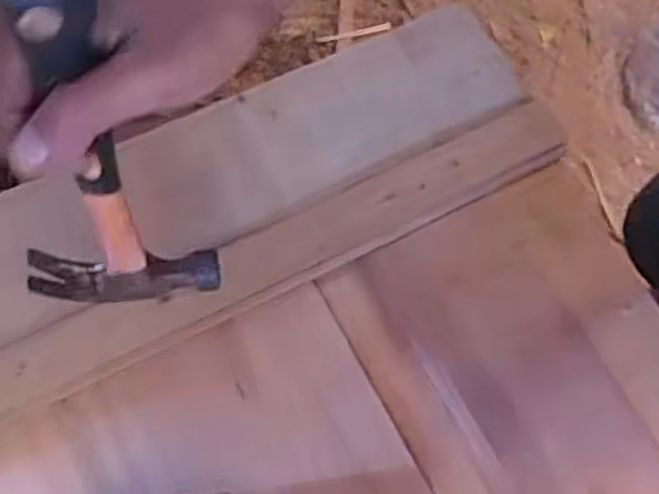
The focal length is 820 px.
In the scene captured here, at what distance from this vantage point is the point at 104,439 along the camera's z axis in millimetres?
491

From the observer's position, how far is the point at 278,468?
0.513 m

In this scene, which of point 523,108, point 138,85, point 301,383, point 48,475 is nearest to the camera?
point 138,85

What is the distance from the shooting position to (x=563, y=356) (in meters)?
0.572

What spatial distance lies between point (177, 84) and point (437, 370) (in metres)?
0.332

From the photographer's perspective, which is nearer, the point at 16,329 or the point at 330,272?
the point at 16,329

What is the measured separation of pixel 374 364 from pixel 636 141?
4.267ft

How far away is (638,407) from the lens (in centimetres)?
56.6

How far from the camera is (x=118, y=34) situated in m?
0.278

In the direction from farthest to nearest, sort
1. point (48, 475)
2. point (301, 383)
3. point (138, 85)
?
1. point (301, 383)
2. point (48, 475)
3. point (138, 85)

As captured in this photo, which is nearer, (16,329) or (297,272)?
(16,329)

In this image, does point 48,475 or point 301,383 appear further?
point 301,383

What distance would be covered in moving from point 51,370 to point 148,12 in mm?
280

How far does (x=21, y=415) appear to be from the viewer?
47.8 centimetres

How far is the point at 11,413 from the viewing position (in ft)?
1.565

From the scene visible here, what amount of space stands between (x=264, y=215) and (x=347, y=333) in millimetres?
95

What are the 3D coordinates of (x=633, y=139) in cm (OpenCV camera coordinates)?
(59.0, -21.2, 168.9)

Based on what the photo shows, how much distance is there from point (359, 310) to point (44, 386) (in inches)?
8.25

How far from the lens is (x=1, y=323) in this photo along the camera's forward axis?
1.593 feet

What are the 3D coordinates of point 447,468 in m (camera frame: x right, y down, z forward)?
(0.073, 0.140, 0.536)

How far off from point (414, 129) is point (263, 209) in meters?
0.122

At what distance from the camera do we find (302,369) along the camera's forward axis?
536 millimetres

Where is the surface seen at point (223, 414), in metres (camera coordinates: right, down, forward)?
(-0.068, 0.105, 0.514)
